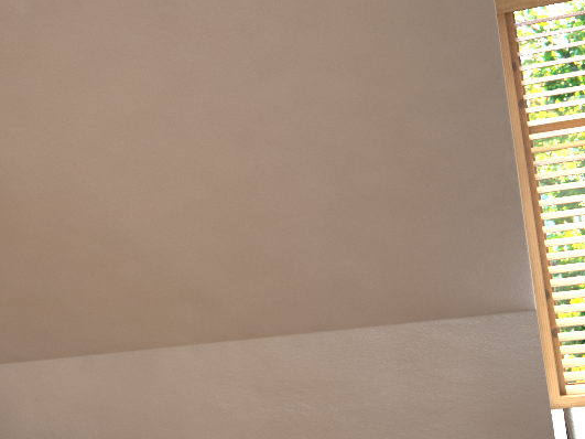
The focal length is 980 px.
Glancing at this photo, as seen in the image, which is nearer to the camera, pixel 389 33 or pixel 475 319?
pixel 389 33

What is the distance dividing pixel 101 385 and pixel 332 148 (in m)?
1.43

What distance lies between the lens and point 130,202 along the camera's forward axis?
2726 mm

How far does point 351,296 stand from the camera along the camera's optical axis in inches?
122

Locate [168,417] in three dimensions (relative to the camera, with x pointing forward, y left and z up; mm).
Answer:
(3399, 436, -693)

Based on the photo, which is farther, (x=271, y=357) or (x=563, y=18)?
(x=563, y=18)

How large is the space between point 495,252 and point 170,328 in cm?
110

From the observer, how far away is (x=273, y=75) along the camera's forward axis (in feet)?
7.61

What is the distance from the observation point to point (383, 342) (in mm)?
3226

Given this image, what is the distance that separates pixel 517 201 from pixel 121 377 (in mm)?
1539

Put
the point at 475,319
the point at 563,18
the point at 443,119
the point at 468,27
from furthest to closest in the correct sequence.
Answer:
the point at 563,18, the point at 475,319, the point at 443,119, the point at 468,27

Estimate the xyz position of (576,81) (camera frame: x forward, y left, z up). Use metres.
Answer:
(3.70, -1.04, 0.51)

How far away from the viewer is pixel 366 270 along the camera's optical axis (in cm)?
297

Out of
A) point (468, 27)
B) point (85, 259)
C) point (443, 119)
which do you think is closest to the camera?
point (468, 27)

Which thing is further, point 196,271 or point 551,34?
point 551,34

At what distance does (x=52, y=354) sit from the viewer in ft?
11.3

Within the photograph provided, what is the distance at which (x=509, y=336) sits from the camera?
3142mm

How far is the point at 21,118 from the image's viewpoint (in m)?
2.45

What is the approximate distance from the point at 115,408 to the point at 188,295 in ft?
2.04

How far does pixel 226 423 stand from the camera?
3.35 m

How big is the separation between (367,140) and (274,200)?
1.13ft

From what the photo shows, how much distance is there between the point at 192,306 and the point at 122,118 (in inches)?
35.4

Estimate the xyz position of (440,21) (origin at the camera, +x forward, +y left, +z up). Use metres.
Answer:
(2.18, -0.32, 0.43)
